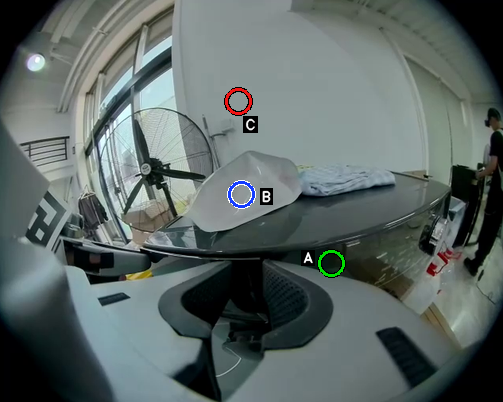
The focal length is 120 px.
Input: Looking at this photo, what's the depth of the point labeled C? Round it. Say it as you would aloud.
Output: Sixty-six centimetres
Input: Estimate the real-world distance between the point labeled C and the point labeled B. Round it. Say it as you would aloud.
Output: Eighty-three centimetres
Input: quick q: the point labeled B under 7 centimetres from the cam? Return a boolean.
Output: False
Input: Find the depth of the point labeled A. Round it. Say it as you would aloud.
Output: Eight centimetres
